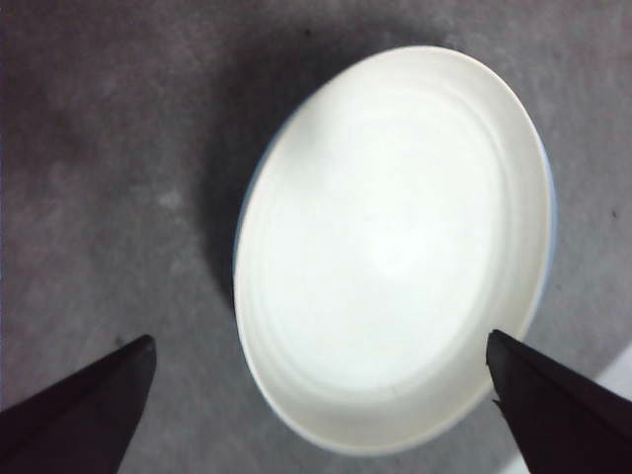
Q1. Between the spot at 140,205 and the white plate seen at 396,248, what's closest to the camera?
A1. The spot at 140,205

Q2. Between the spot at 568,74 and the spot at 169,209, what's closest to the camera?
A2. The spot at 169,209

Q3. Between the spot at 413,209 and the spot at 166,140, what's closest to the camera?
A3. The spot at 166,140

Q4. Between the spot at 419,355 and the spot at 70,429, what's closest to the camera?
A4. The spot at 70,429

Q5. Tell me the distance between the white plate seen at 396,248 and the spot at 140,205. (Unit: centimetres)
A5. 13.3 cm

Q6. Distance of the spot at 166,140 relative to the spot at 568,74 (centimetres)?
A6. 25.6 cm

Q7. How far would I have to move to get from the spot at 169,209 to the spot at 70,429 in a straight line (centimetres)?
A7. 12.5 cm

